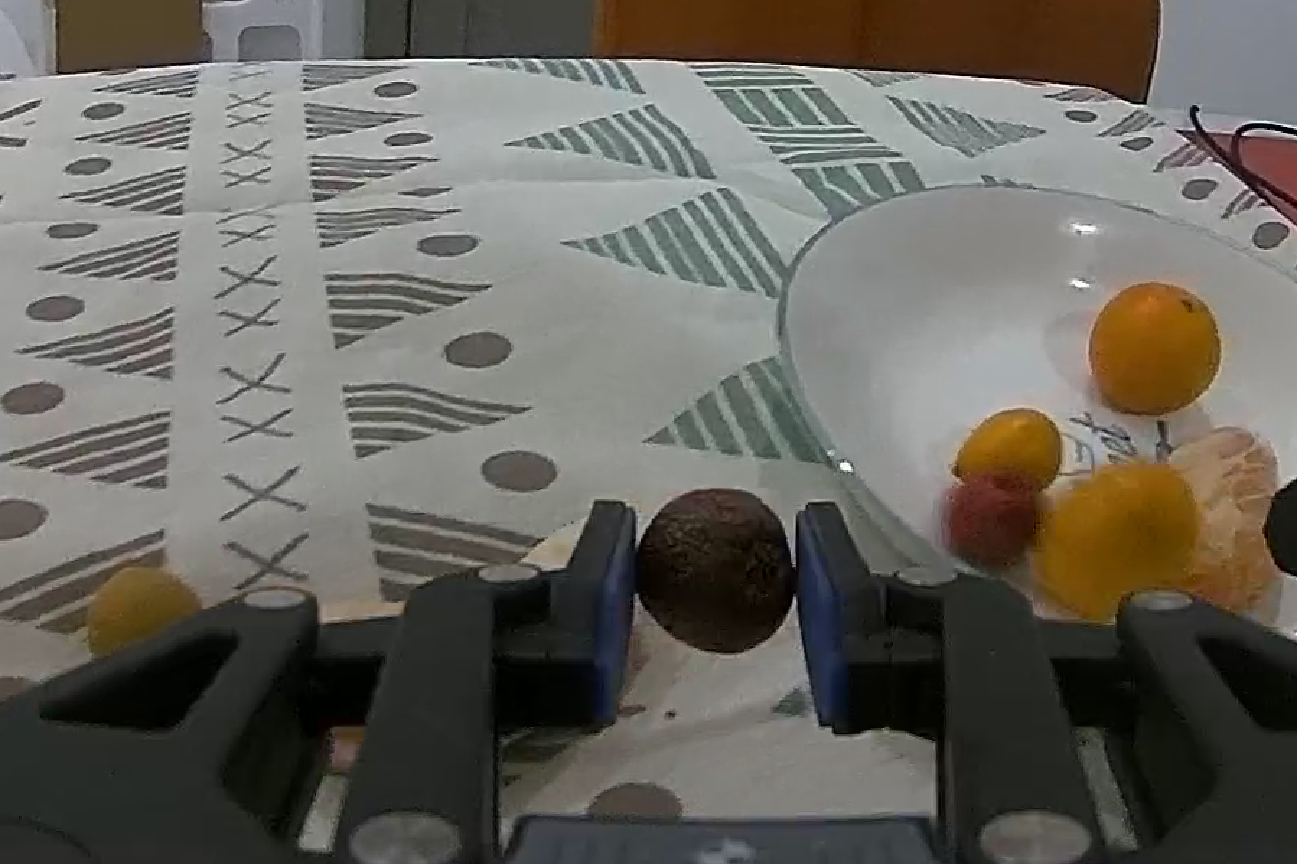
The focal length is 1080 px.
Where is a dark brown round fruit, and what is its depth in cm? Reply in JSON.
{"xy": [717, 570], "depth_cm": 13.0}
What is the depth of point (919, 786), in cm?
19.8
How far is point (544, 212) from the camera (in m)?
0.36
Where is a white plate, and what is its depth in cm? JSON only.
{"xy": [919, 264], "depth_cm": 32.4}
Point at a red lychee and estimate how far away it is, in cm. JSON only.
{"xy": [991, 519], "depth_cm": 24.3}
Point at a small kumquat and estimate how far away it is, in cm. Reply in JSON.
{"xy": [1009, 447], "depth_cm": 25.8}
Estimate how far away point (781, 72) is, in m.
0.52
